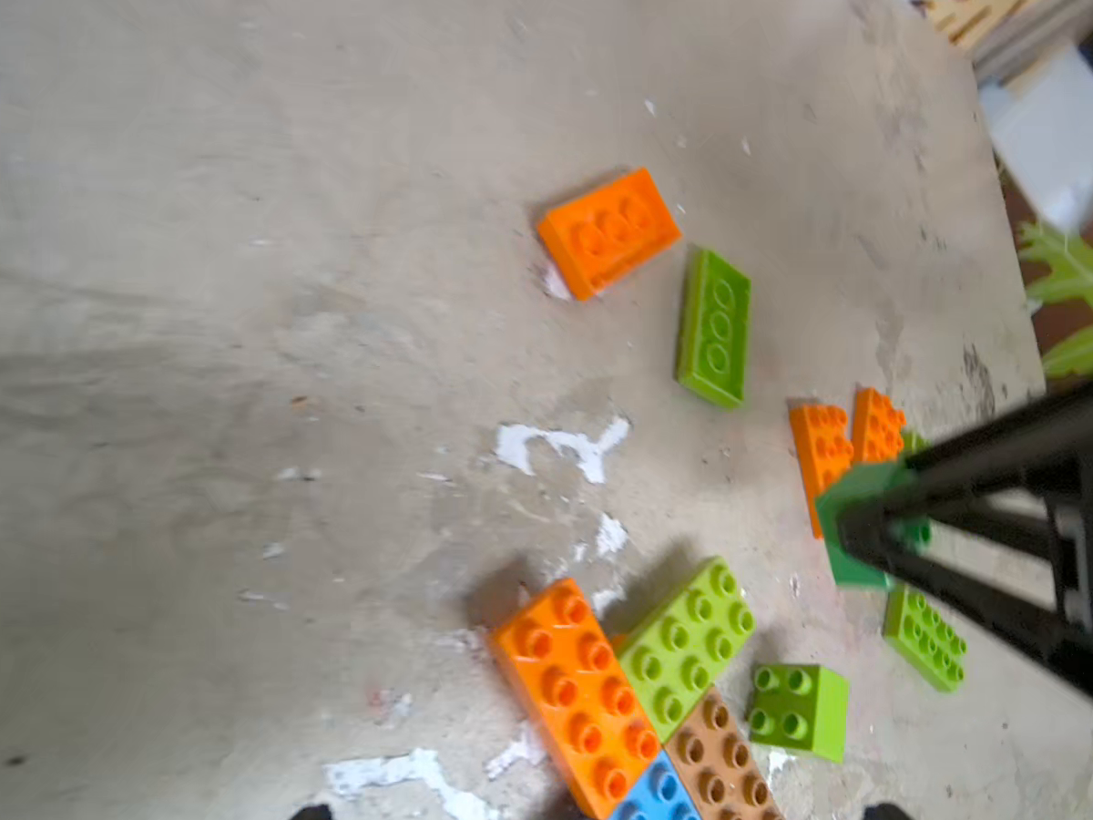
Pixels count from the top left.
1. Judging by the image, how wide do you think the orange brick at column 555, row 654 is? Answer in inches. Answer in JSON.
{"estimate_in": 1.3}
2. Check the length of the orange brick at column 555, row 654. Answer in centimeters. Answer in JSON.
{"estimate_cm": 6.3}
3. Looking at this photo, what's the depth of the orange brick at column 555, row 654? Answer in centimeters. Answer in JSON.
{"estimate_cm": 18.6}
